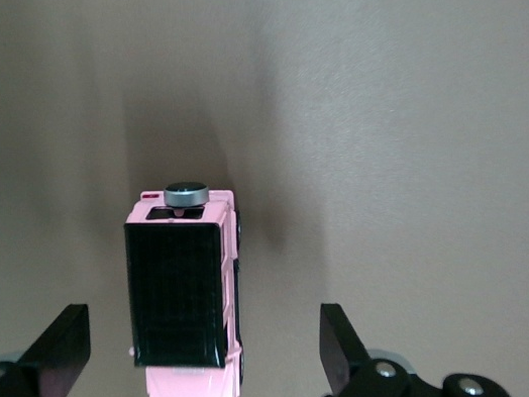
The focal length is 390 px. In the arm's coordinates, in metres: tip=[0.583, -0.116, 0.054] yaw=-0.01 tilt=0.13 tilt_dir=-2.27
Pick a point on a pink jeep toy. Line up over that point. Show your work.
Pink jeep toy: at (181, 229)
Going straight down, the gripper lands at: (206, 308)
Error right in the picture ≈ -0.009 m
Error up in the picture ≈ 0.035 m
Picture right, in the arm's axes = (cos(yaw), sin(yaw)) = (cos(-0.01), sin(-0.01)) = (1.000, -0.010)
Picture up, in the arm's axes = (-sin(yaw), cos(yaw)) = (0.010, 1.000)
Move = error right × picture right + error up × picture up = -0.009 × (1.000, -0.010) + 0.035 × (0.010, 1.000) = (-0.009, 0.035) m
New position = tip + move = (0.583, -0.116) + (-0.009, 0.035) = (0.574, -0.081) m
Distance to move = √((-0.009)² + 0.035²) = 0.036 m
Lined up before the move (within 0.02 m)? 0.036 ≥ 0.02, so no
